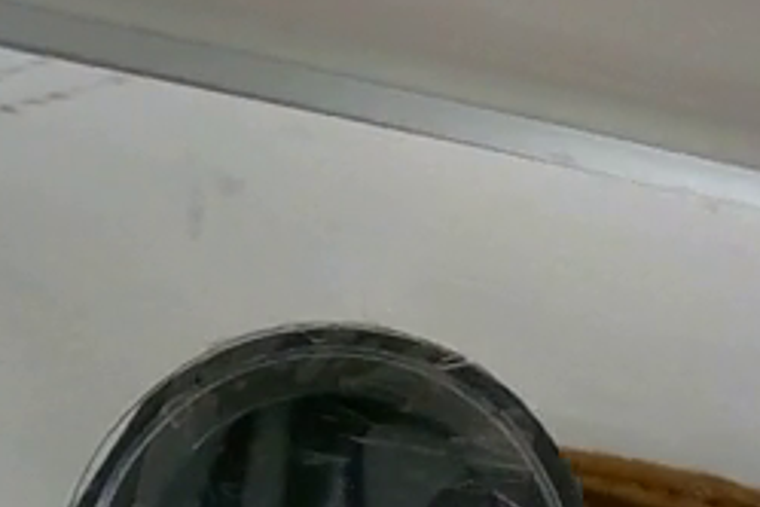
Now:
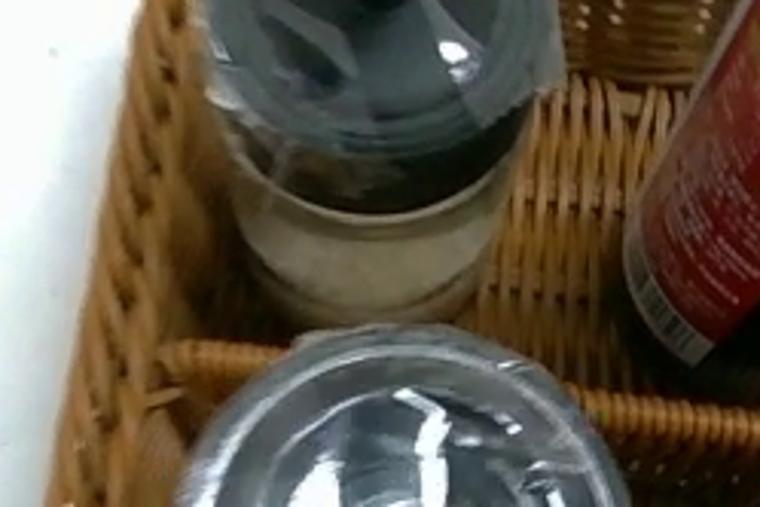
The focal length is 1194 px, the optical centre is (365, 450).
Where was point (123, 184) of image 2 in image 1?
out of view
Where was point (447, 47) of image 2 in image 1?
out of view
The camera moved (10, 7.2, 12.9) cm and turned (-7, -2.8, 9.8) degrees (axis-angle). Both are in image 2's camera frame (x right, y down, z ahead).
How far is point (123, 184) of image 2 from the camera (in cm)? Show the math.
In image 1: out of view, so can't triangulate
Depth by eye ≈ 25.7 cm
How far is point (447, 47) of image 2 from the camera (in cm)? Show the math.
In image 1: out of view, so can't triangulate
Depth by eye ≈ 20.2 cm
